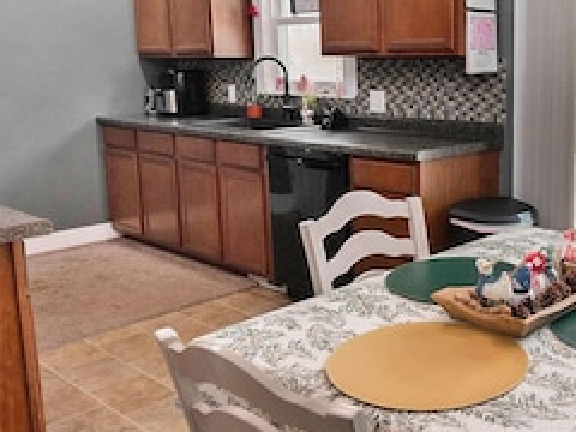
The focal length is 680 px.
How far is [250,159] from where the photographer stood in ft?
13.9

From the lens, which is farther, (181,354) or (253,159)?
(253,159)

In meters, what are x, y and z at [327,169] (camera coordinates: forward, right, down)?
(3.66, 0.23, -0.25)

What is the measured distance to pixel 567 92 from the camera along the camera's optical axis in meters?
3.04

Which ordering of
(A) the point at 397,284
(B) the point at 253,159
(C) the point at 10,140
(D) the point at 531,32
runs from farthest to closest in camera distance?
(C) the point at 10,140, (B) the point at 253,159, (D) the point at 531,32, (A) the point at 397,284

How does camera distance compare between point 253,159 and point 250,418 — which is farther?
point 253,159

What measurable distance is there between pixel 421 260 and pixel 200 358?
1.04m

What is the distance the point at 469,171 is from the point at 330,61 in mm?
1495

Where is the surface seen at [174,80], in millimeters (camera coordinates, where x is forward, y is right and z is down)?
(5574, -813, -1060)

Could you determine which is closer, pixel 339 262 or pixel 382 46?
pixel 339 262

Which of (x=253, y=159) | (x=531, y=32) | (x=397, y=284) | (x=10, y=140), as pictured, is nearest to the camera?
(x=397, y=284)

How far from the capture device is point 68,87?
5446mm

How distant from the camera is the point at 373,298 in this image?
1.69 m

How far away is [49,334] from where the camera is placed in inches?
153

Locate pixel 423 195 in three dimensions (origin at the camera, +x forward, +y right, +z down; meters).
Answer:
(3.22, 0.66, -0.10)

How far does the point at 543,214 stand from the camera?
3.24 m

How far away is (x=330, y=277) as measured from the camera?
1957 mm

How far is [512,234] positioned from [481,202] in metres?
1.14

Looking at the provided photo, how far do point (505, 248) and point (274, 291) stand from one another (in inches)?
93.6

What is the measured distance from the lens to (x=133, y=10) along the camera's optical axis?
5.63 m

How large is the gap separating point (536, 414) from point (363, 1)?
301 centimetres

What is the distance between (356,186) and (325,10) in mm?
1105

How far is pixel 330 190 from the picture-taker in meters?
3.66
